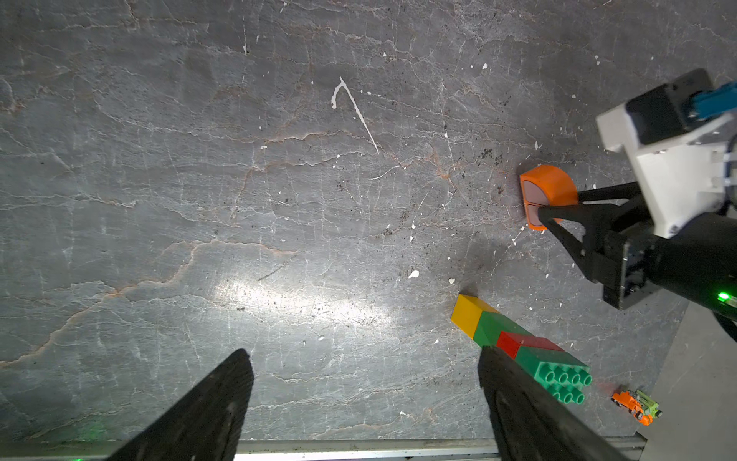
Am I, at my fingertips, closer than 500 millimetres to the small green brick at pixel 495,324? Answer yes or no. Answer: Yes.
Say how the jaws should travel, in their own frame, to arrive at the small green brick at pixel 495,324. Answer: 125 millimetres to the right, 109 millimetres down, 120 millimetres forward.
